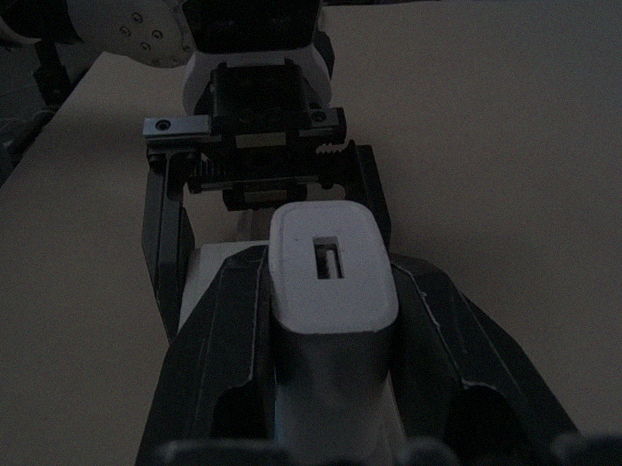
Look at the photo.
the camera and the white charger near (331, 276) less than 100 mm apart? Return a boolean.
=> true
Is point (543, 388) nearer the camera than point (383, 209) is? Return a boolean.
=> true
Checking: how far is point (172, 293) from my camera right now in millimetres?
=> 141
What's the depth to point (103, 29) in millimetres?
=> 228
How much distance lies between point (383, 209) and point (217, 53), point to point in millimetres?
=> 80
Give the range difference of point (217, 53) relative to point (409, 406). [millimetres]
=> 79
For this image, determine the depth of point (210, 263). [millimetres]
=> 145
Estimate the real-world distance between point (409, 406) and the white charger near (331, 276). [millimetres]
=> 25
